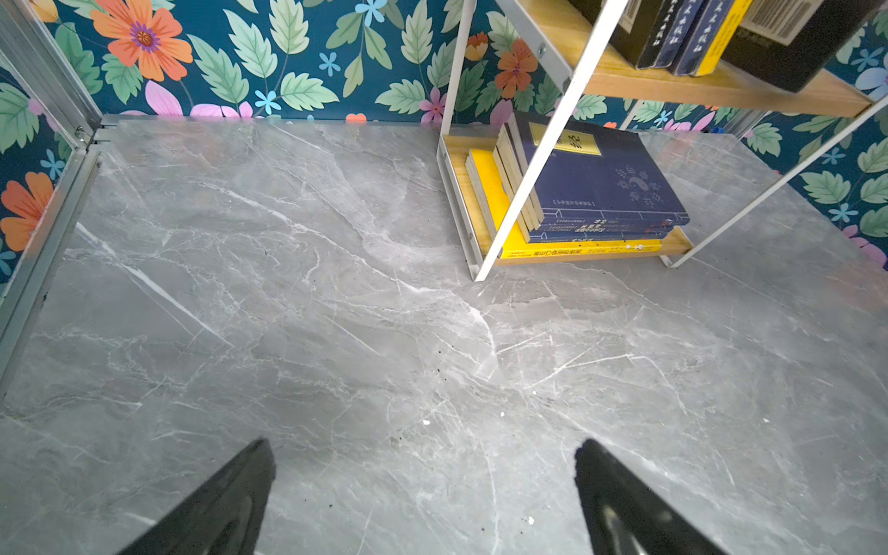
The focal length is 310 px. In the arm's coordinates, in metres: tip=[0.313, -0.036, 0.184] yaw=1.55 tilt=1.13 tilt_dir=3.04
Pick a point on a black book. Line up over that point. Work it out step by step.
Black book: at (645, 21)
Spot straight below the gripper: (392, 500)
Error right in the image ≈ 0.121 m
Error up in the image ≈ 0.207 m
Image right, in the arm's axes = (cos(yaw), sin(yaw)) = (cos(1.55), sin(1.55)) = (0.021, 1.000)
Image up, in the arm's axes = (-sin(yaw), cos(yaw)) = (-1.000, 0.021)
Move = error right × image right + error up × image up = 0.121 × (0.021, 1.000) + 0.207 × (-1.000, 0.021) = (-0.204, 0.125) m
Target = tip + move = (0.313, -0.036) + (-0.204, 0.125) = (0.109, 0.089) m
Length of the move = √((-0.204)² + 0.125²) = 0.239 m
Lined up before moving (within 0.02 m)? 0.239 ≥ 0.02, so no
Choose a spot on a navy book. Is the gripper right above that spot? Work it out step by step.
Navy book: at (602, 183)
Spot straight below the gripper: (392, 500)
Error right in the image ≈ 0.206 m
Error up in the image ≈ 0.264 m
Image right, in the arm's axes = (cos(yaw), sin(yaw)) = (cos(1.55), sin(1.55)) = (0.021, 1.000)
Image up, in the arm's axes = (-sin(yaw), cos(yaw)) = (-1.000, 0.021)
Move = error right × image right + error up × image up = 0.206 × (0.021, 1.000) + 0.264 × (-1.000, 0.021) = (-0.260, 0.212) m
Target = tip + move = (0.313, -0.036) + (-0.260, 0.212) = (0.053, 0.176) m
Length of the move = √((-0.260)² + 0.212²) = 0.335 m
Lined up (within 0.02 m)? 0.335 ≥ 0.02, so no
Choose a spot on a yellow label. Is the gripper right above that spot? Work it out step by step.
Yellow label: at (575, 141)
Spot straight below the gripper: (392, 500)
Error right in the image ≈ 0.183 m
Error up in the image ≈ 0.318 m
Image right, in the arm's axes = (cos(yaw), sin(yaw)) = (cos(1.55), sin(1.55)) = (0.021, 1.000)
Image up, in the arm's axes = (-sin(yaw), cos(yaw)) = (-1.000, 0.021)
Move = error right × image right + error up × image up = 0.183 × (0.021, 1.000) + 0.318 × (-1.000, 0.021) = (-0.314, 0.190) m
Target = tip + move = (0.313, -0.036) + (-0.314, 0.190) = (-0.001, 0.154) m
Length of the move = √((-0.314)² + 0.190²) = 0.367 m
Lined up (within 0.02 m)? 0.367 ≥ 0.02, so no
